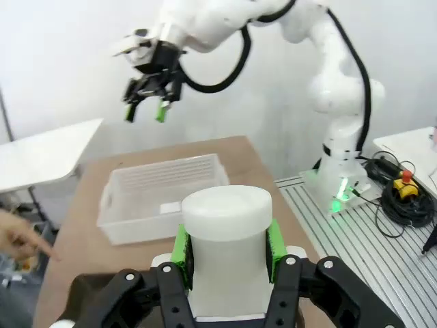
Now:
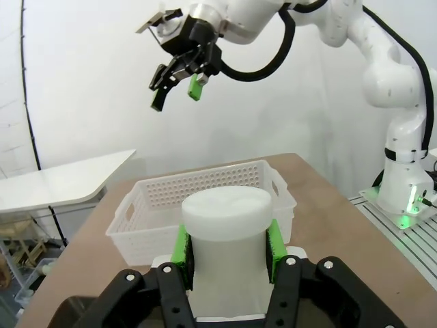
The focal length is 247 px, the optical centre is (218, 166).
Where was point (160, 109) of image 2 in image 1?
[131, 121]
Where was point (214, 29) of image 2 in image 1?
[179, 48]
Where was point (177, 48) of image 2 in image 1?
[146, 70]
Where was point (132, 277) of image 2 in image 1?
on the gripper
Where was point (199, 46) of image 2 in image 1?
[165, 70]
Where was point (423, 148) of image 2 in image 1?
[356, 149]
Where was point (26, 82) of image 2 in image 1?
out of view
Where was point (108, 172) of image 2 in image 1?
[79, 147]
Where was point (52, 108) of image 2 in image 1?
[20, 80]
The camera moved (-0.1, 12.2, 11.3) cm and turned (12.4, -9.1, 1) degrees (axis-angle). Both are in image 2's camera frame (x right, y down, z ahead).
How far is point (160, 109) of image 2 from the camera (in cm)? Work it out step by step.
Same point in image 1: (131, 121)
Lens distortion: too large to triangulate
Depth ≈ 42.8 cm
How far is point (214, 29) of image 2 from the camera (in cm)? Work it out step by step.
Same point in image 1: (179, 48)
Lens distortion: too large to triangulate
Depth ≈ 40.7 cm
